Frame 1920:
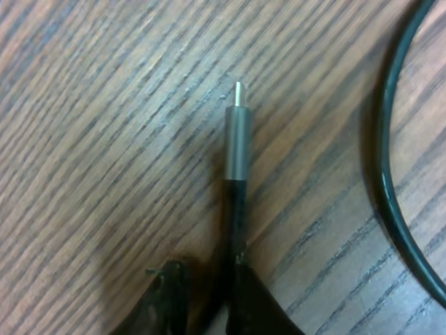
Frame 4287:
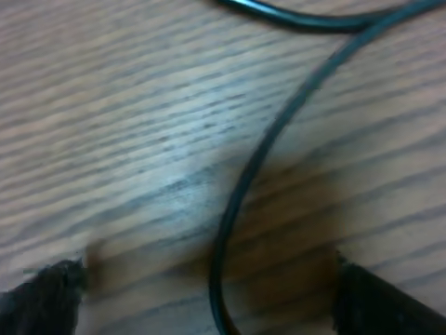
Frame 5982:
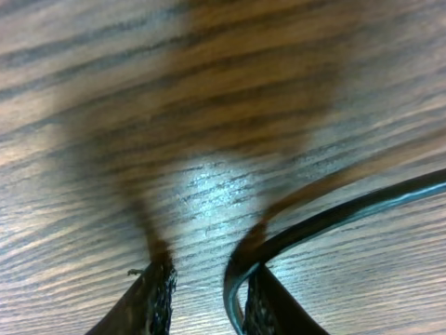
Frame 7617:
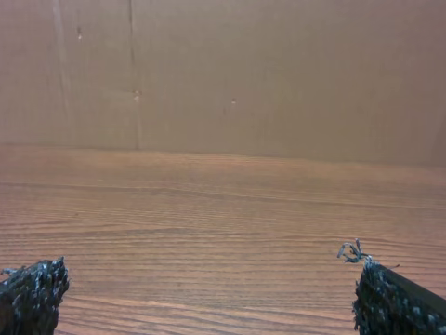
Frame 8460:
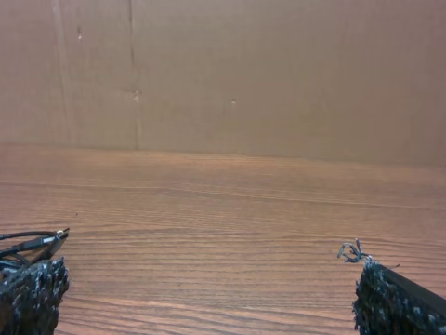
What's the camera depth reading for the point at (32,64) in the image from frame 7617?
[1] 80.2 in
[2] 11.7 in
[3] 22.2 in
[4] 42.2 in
3

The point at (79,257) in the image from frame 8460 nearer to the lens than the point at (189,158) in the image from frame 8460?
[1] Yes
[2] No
1

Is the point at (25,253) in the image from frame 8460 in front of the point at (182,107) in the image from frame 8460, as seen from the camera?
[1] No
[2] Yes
2

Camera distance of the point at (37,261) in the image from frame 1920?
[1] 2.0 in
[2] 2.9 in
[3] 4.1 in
3

